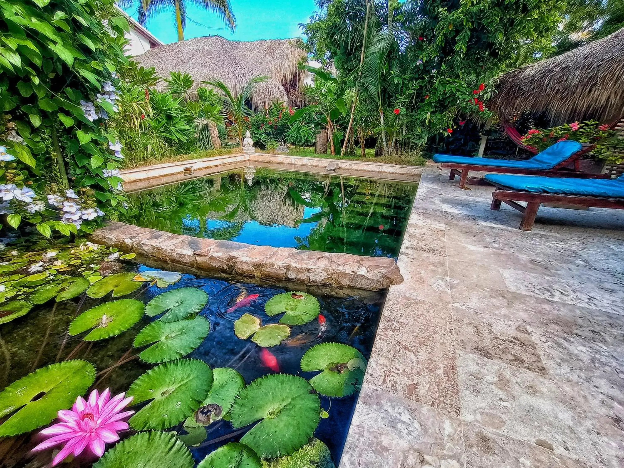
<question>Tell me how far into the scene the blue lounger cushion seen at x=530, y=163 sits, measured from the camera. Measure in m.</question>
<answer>3.468 m.</answer>
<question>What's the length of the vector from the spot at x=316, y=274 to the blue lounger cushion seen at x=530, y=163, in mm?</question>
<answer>3171 mm.</answer>
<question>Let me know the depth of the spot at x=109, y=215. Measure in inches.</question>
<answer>96.2 in.</answer>
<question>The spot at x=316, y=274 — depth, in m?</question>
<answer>1.934 m.</answer>
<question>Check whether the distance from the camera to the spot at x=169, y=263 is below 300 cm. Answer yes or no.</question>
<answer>Yes.</answer>
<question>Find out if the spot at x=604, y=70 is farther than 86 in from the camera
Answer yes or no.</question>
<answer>Yes.</answer>
